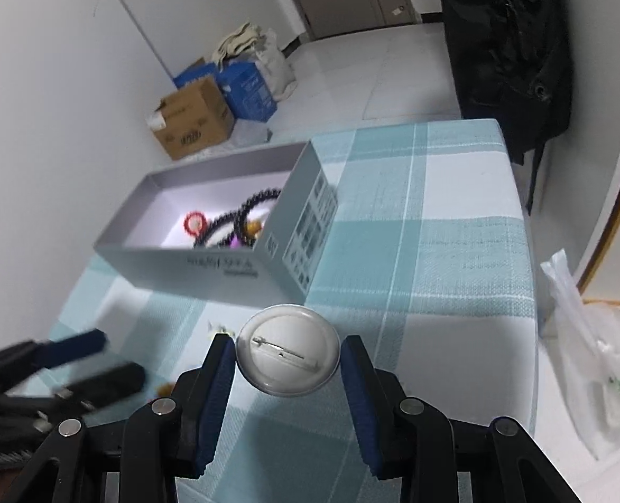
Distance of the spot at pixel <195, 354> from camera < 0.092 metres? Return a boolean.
false
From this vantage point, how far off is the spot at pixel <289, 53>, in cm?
About 208.8 centimetres from the camera.
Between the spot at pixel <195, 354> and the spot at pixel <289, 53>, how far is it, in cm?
Somewhere around 242.9 centimetres.
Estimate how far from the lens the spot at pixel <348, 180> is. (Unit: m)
The spot at pixel <348, 180> sits about 0.270 metres away.
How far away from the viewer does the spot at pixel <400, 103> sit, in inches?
About 45.1 inches.
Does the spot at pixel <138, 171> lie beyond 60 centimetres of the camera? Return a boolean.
true
